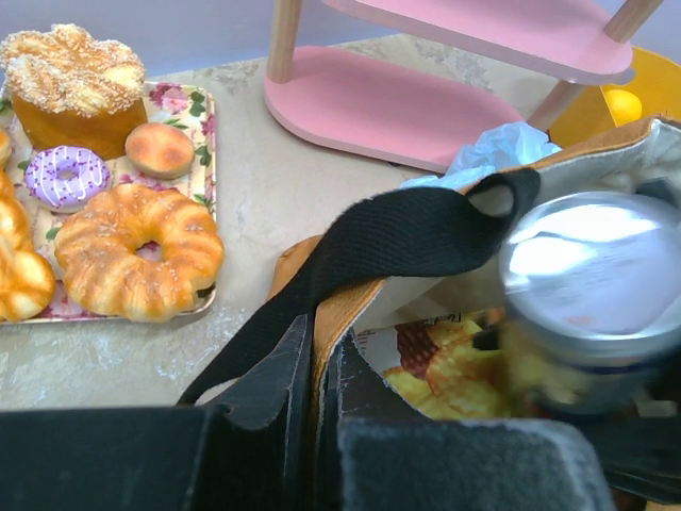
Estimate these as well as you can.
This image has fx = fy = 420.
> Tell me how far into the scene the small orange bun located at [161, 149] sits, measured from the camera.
Somewhere near 0.417 metres.
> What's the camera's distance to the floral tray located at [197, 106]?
The depth is 0.504 metres.
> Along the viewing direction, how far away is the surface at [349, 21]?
About 0.628 metres.
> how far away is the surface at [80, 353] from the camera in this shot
Looks like 0.345 metres.
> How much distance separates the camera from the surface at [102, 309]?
About 0.334 metres from the camera.
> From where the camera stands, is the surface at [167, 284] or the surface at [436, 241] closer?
The surface at [436, 241] is in front.
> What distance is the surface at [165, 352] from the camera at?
It's roughly 0.363 metres from the lens.
